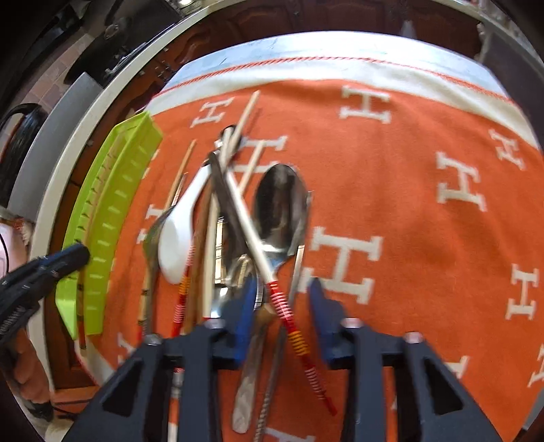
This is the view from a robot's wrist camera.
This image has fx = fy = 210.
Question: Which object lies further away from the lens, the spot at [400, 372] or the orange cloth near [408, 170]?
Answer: The orange cloth near [408, 170].

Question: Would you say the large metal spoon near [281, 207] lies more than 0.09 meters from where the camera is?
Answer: Yes.

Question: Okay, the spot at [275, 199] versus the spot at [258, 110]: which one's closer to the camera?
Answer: The spot at [275, 199].

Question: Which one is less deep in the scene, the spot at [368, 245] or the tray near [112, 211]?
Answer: The spot at [368, 245].

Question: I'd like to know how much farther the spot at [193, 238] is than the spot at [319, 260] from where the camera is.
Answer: About 0.021 meters.

